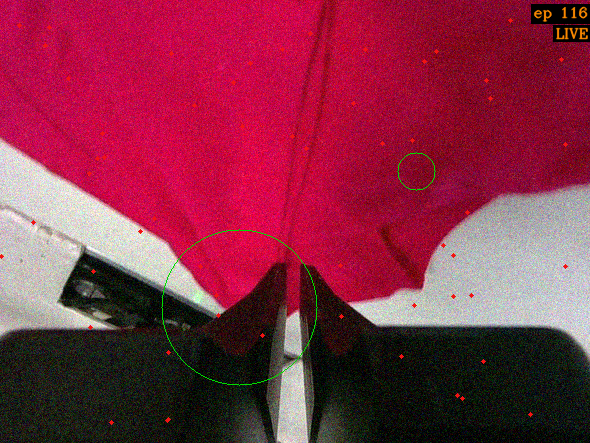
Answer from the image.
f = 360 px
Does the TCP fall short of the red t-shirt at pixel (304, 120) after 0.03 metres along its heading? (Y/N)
Y
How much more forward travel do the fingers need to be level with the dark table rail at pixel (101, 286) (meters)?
About 0.065 metres
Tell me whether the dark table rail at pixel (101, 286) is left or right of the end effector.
Left
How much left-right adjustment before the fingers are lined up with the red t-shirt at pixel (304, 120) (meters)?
0.005 metres to the right
